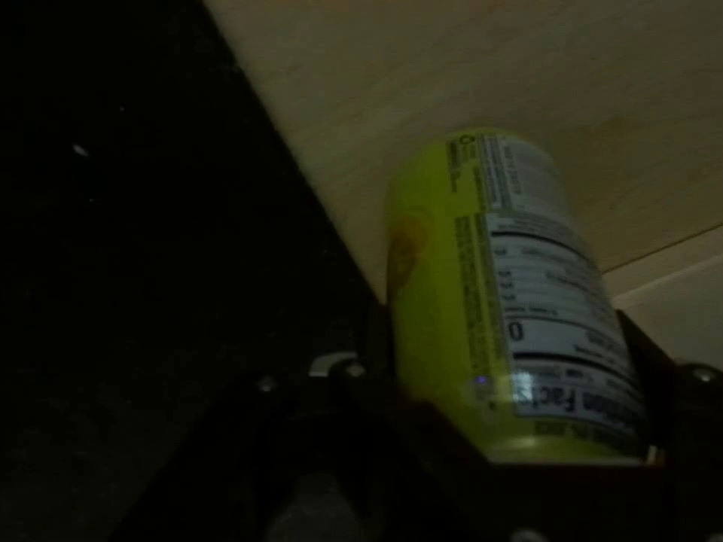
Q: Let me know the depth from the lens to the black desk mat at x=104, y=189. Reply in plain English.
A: 19.9 cm, roughly.
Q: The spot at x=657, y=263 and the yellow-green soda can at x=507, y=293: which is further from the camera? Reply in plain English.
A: I'd go with the spot at x=657, y=263.
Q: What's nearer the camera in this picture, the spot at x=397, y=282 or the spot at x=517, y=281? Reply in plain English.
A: Going with the spot at x=517, y=281.
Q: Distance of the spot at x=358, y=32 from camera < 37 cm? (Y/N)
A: Y.
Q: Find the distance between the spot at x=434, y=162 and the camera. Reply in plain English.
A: That's 16.4 cm.
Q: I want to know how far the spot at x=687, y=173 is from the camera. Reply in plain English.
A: 22.5 cm or so.
